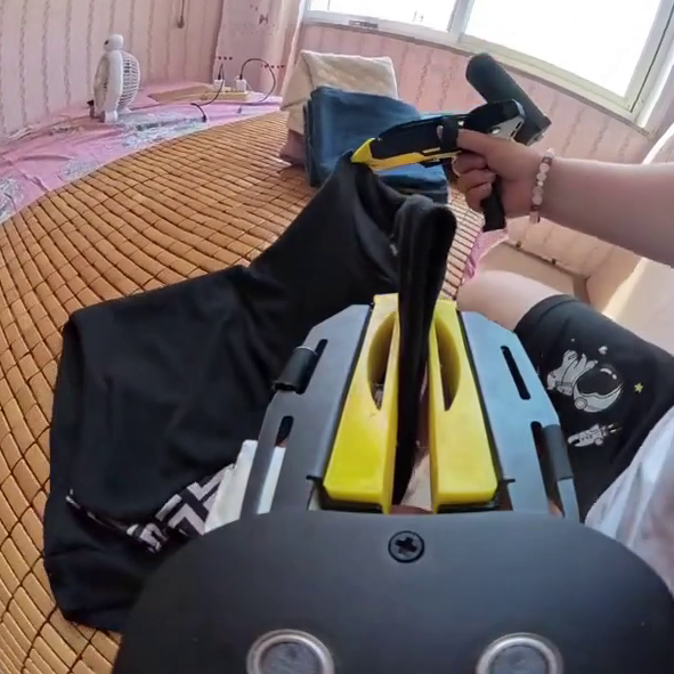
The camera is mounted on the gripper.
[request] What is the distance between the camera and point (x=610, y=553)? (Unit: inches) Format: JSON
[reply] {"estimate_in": 1.4}
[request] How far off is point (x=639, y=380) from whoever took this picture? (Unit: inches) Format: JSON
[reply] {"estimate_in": 7.1}
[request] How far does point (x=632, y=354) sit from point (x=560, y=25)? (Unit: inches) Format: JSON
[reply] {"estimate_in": 70.9}
